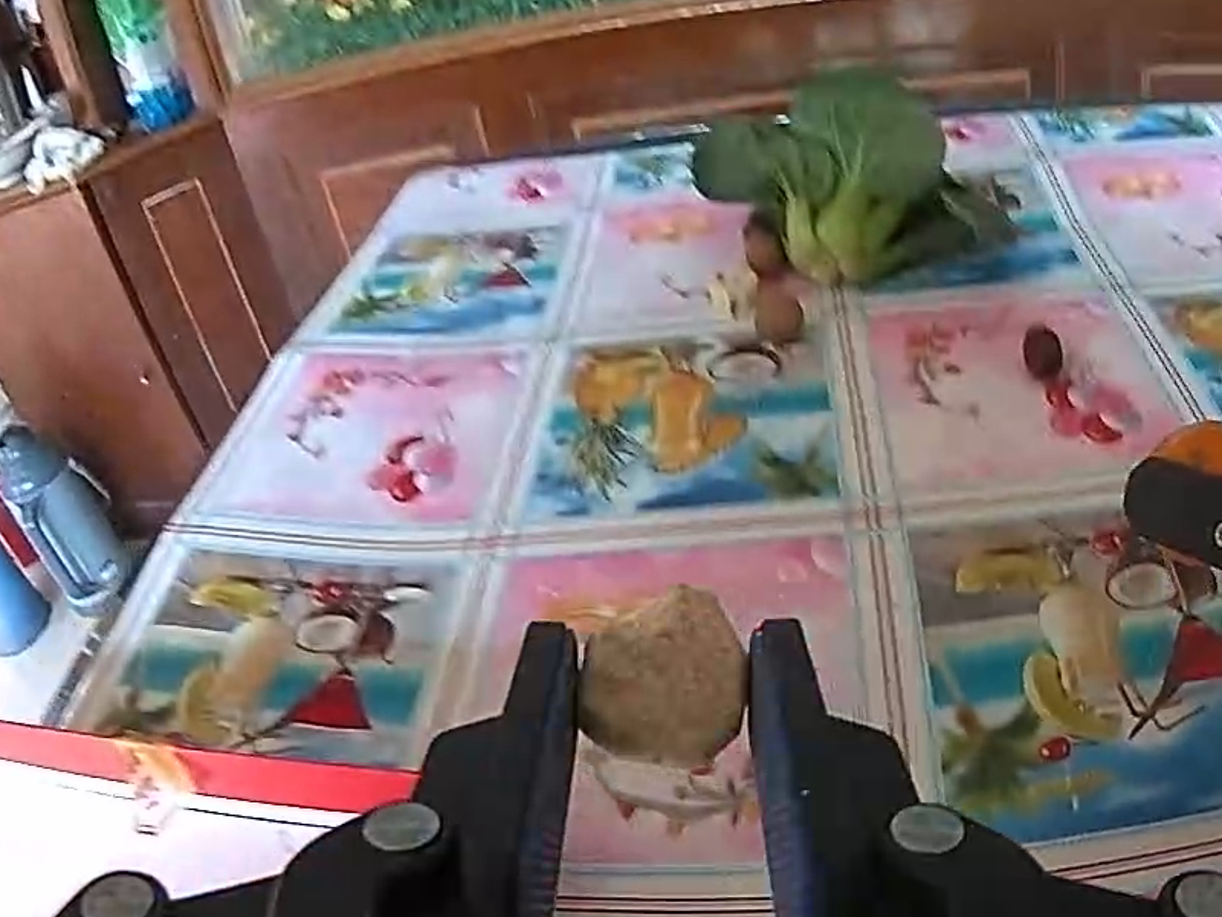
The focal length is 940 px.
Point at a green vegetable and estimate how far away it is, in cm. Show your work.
Pixel: (857, 184)
Edge pixels: (818, 77), (875, 280)
Span in the image = sqrt((875 - 818)^2 + (280 - 77)^2) = 211 px
Actual span: about 10.2 cm
Distance = focal length * actual span / span in the image = 940 * 10.2 / 211 = 45.4 cm
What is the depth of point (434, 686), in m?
0.292
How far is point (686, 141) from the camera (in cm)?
63.1
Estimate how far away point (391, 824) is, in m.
0.081
